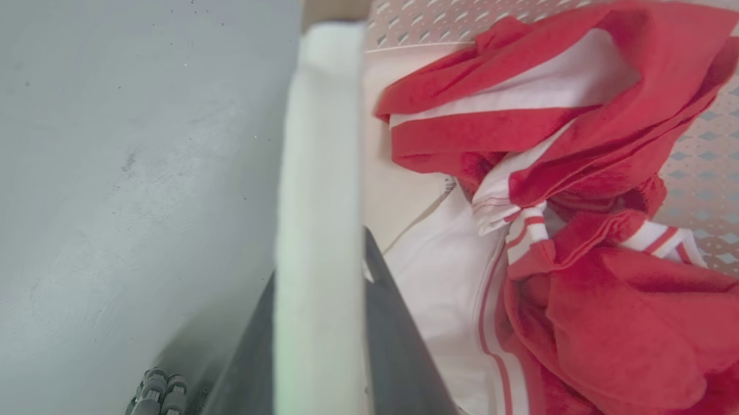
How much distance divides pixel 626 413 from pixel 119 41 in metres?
0.51

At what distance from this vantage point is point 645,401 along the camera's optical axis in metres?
0.19

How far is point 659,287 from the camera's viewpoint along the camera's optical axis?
0.20 m

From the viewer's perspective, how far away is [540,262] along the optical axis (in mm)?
218

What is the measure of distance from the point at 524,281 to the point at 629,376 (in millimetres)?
75

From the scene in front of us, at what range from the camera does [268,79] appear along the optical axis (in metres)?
0.39

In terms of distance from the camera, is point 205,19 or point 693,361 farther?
point 205,19

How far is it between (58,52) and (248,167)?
8.71 inches

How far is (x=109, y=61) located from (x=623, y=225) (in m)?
0.46

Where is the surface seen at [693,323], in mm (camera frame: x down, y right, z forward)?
(60, 166, 193)

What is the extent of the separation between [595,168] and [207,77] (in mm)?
365

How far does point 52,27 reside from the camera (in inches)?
13.34

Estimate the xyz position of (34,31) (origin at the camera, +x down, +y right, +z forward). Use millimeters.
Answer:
(-178, -336, 335)

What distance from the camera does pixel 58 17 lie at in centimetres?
34.0

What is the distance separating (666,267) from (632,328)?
0.04 metres

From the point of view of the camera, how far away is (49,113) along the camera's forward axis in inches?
13.64

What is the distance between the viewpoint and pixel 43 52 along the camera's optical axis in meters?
0.34

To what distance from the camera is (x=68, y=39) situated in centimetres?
34.5

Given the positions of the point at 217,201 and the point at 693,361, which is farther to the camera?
the point at 217,201

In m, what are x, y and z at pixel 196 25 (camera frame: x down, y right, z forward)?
(-0.194, -0.183, 0.376)

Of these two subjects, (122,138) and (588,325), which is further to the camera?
(122,138)
